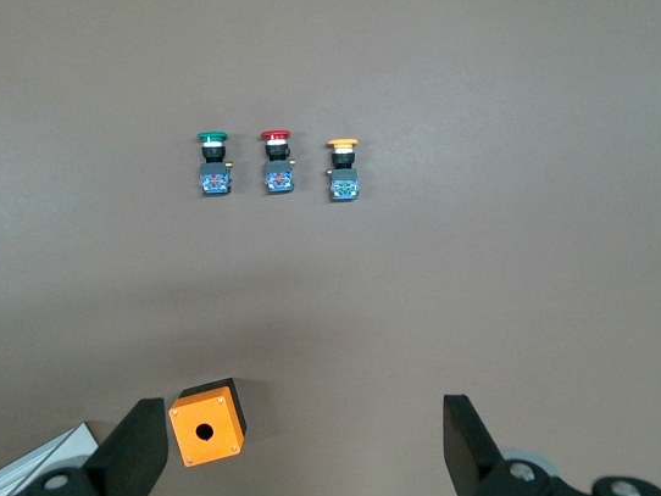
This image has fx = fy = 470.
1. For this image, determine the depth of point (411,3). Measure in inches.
23.5 inches
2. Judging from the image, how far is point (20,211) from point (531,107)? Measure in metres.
0.690 metres
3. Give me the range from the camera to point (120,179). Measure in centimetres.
61.8 centimetres
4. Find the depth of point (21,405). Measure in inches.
25.5 inches
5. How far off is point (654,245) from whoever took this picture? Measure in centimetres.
64.2 centimetres
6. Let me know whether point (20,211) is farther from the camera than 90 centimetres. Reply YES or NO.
NO
